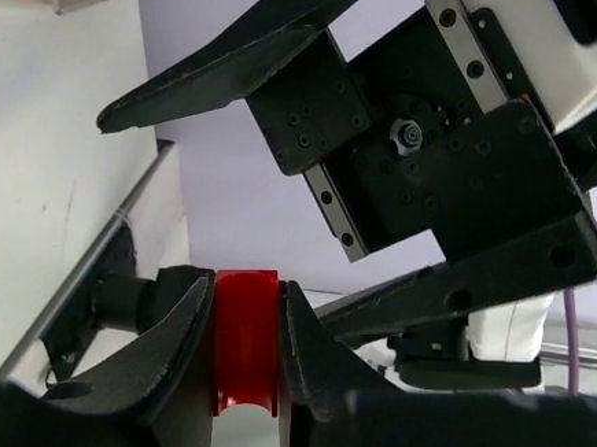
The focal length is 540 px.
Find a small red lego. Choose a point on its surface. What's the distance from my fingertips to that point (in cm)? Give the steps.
Where the fingertips would meet: at (248, 286), depth ≈ 14.9 cm
Small red lego: at (246, 353), depth ≈ 9.1 cm
Ahead = object depth - fingertip depth = 9.1 - 14.9 = -5.8 cm
Right of the fingertips ≈ 0.2 cm
Down from the fingertips ≈ 0.4 cm
Distance = √(ahead² + right² + down²) = √((-5.8)² + 0.2² + 0.4²) = 5.8 cm
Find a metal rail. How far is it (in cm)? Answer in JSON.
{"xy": [85, 265], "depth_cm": 58.3}
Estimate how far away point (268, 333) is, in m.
0.100
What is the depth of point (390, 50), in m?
0.208
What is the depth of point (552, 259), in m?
0.164
